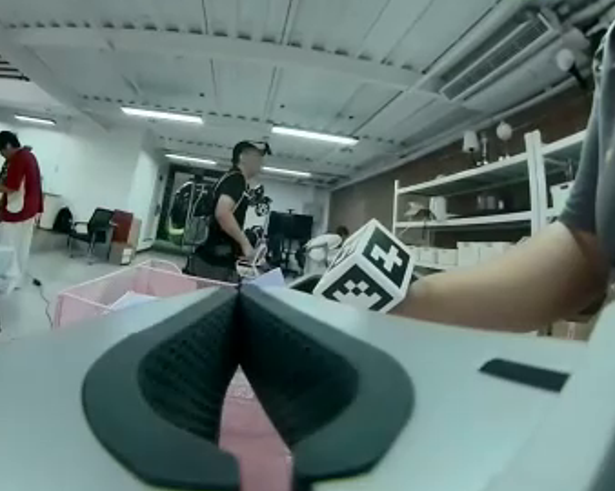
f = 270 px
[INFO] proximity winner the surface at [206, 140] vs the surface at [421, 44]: The surface at [421, 44]
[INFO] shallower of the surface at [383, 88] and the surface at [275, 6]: The surface at [275, 6]
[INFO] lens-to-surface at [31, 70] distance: 1.96 m
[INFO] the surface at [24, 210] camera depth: 1.78 m
